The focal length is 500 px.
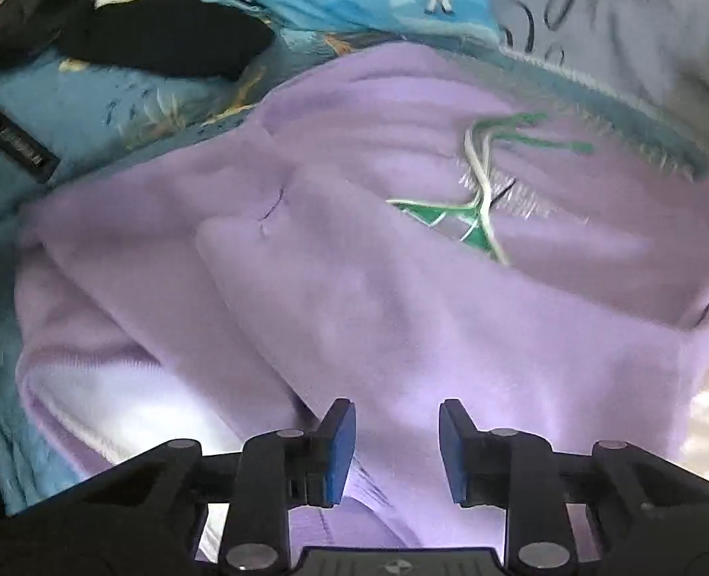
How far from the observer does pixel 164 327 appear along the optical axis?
21.5cm

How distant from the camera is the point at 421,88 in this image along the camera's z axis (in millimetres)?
428

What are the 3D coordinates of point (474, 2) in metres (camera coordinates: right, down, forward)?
(0.153, -0.387, 0.575)

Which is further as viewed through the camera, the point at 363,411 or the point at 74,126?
the point at 74,126

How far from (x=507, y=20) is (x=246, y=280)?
1.966 feet

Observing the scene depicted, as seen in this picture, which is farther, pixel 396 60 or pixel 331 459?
pixel 396 60

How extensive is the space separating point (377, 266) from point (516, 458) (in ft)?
0.60

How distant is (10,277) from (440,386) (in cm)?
28.0

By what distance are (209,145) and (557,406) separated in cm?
28.5

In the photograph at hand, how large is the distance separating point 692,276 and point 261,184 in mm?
288

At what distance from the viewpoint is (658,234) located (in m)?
0.32

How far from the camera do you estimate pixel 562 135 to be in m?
0.43

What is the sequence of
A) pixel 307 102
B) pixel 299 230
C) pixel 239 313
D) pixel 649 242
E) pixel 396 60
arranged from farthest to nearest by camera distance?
pixel 396 60
pixel 307 102
pixel 649 242
pixel 299 230
pixel 239 313

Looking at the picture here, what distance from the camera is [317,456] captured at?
0.317ft

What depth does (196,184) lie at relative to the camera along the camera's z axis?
28.9 centimetres

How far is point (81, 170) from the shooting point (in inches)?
16.52

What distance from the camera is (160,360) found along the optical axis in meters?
0.21

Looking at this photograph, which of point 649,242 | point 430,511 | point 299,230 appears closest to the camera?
point 430,511

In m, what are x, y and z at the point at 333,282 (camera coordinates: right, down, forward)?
(-0.010, -0.003, 0.248)

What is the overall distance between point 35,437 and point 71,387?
39 millimetres

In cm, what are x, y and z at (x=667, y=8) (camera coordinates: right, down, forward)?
(39.1, -36.5, 46.5)

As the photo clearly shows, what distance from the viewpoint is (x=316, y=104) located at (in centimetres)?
38.9
